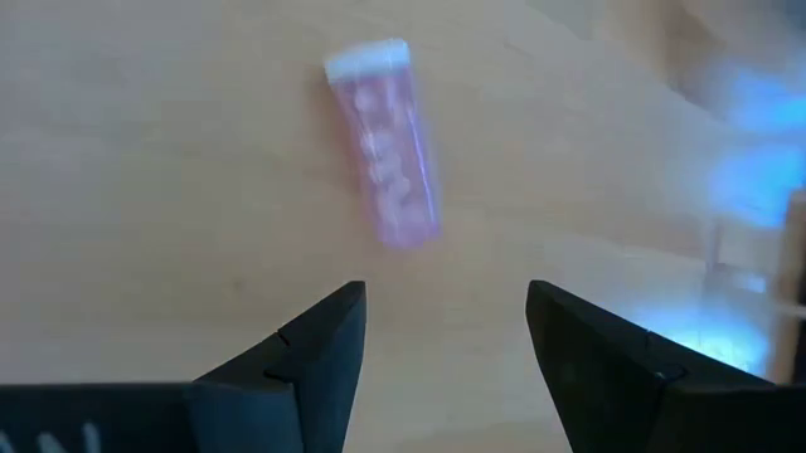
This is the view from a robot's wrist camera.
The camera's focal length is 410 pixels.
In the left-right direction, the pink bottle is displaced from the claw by 1.9 cm to the left.
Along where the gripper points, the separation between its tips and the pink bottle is 5.3 cm.
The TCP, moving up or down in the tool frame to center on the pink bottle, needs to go 3.5 cm up.
